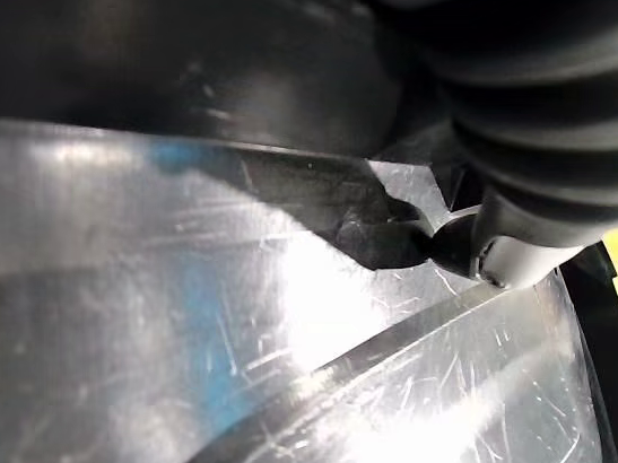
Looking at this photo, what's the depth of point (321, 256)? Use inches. Looks like 2.6 in.
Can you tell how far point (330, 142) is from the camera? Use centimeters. Looks like 6.6 cm.
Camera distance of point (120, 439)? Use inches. Point (120, 439) sits about 2.0 in away.
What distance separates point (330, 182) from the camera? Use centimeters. Point (330, 182) sits about 6.9 cm away.
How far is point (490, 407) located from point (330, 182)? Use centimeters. It's about 7.7 cm.
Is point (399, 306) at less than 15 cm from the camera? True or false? true
